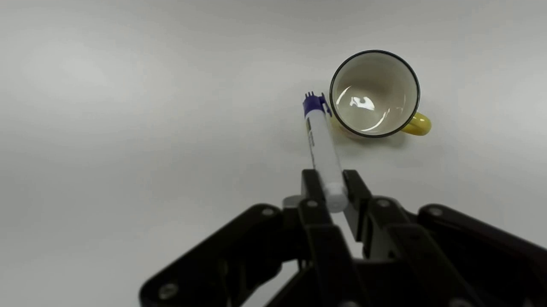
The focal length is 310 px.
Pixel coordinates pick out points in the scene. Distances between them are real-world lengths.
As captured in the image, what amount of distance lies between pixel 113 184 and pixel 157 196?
0.223 ft

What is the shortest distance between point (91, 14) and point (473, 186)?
0.585 metres

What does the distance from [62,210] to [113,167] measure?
0.099 m

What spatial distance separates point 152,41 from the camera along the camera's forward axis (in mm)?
451

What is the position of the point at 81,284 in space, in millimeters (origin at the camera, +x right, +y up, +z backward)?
(-277, -185, -449)

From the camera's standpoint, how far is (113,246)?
0.447 metres

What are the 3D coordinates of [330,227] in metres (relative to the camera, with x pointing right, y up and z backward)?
(0.018, -0.024, -0.104)

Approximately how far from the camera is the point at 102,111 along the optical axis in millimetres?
455

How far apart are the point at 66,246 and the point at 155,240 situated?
0.439ft

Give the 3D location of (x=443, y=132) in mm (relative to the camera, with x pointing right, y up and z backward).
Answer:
(220, 30, -410)

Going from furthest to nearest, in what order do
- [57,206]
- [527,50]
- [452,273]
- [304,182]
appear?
1. [57,206]
2. [527,50]
3. [304,182]
4. [452,273]

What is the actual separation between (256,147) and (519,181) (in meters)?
0.342

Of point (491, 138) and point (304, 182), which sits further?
point (491, 138)

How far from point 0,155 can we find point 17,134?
42 mm

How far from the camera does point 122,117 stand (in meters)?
0.452

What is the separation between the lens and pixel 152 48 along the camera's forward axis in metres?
0.451

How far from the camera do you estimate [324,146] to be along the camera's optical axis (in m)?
0.187

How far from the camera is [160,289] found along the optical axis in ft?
0.273

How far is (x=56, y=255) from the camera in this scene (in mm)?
454

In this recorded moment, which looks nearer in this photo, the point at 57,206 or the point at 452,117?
the point at 452,117

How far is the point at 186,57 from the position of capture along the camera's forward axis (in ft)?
1.463

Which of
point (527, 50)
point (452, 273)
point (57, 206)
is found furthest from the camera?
point (57, 206)

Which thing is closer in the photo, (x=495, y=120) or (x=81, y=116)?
(x=495, y=120)
